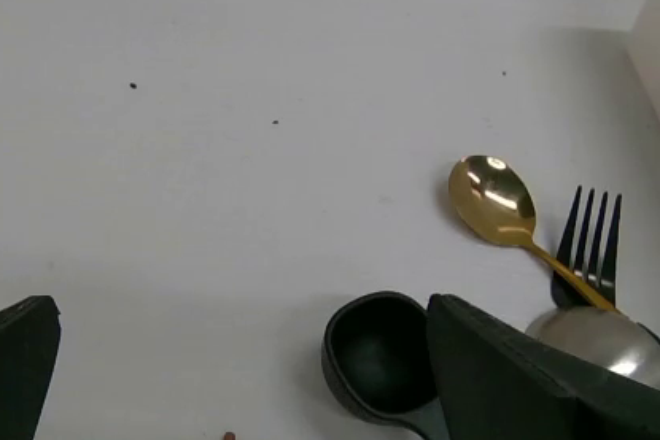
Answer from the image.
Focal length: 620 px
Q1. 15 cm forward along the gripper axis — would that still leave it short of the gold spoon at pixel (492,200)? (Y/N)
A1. N

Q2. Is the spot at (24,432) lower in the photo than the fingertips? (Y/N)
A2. Y.

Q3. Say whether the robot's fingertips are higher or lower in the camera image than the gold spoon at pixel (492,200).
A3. The robot's fingertips are lower in the camera image.

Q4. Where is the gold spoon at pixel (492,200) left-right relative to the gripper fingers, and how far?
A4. I'd say 10.9 cm right.

